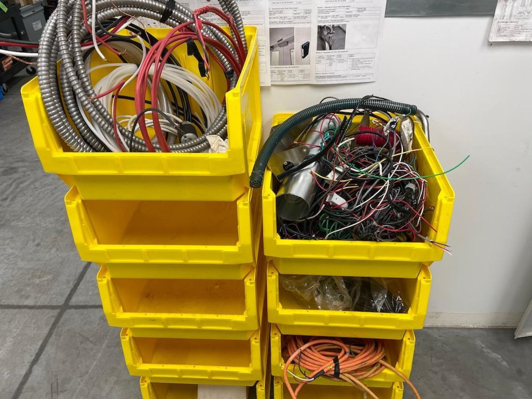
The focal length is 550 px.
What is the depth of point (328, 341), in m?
1.373
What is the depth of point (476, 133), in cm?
143.3
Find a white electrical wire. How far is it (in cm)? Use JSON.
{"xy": [166, 75], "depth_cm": 121.8}
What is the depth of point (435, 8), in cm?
127.8
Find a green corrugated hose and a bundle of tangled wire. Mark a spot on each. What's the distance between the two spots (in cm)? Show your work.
Green corrugated hose: pixel (315, 113), depth ≈ 126.1 cm
Bundle of tangled wire: pixel (364, 184), depth ≈ 117.4 cm
Gap in the image plane ≈ 19.1 cm
Depth gap = 126.1 - 117.4 = 8.7 cm
Distance = √(gap in the image plane² + depth gap²) = √(19.1² + 8.7²) = 21.0 cm
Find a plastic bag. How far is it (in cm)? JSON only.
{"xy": [347, 292], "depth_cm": 135.1}
